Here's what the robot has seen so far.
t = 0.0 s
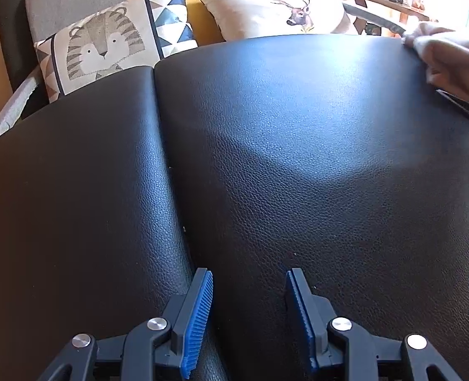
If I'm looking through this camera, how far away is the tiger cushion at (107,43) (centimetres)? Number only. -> 59.4
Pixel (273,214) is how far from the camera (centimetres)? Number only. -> 15.8
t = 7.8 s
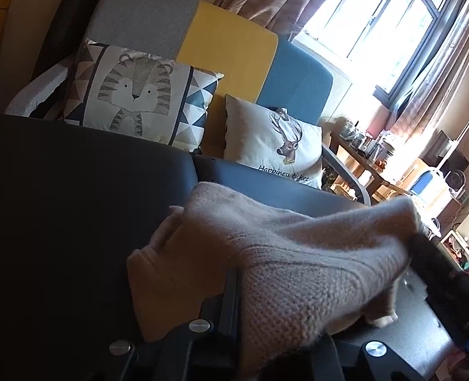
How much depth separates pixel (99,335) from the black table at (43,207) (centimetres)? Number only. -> 7.5
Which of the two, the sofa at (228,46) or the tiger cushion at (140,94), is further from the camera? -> sofa
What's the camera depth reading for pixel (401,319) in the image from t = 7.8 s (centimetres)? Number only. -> 38.3
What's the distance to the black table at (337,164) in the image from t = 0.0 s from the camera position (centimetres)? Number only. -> 17.9
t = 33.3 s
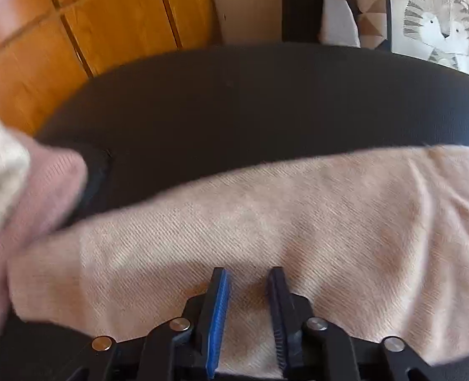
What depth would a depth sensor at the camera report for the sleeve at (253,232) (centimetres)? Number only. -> 14.1
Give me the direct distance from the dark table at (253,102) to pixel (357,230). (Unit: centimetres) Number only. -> 15.4
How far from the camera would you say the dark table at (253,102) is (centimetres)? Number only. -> 23.0
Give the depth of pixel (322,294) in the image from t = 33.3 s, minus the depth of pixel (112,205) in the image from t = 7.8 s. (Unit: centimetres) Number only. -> -20.9
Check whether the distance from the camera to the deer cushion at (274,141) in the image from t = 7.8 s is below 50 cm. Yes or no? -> no
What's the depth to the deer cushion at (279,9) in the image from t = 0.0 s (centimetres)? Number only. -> 64.5
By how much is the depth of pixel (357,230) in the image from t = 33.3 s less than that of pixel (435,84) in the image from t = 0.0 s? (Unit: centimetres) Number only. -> 13.0
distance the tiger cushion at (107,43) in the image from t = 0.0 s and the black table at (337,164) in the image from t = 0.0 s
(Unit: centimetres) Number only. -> 73.7
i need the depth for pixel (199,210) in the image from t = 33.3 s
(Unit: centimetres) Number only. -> 15.7
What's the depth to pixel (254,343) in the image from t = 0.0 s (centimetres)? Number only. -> 11.1
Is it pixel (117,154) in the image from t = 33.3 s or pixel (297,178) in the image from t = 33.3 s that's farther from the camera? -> pixel (117,154) in the image from t = 33.3 s
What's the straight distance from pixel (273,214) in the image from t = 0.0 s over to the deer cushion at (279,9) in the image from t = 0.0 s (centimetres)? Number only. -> 76.2
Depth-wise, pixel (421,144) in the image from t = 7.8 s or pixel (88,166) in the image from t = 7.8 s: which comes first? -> pixel (88,166) in the image from t = 7.8 s
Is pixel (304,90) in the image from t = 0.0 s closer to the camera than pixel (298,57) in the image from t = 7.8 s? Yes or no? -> yes
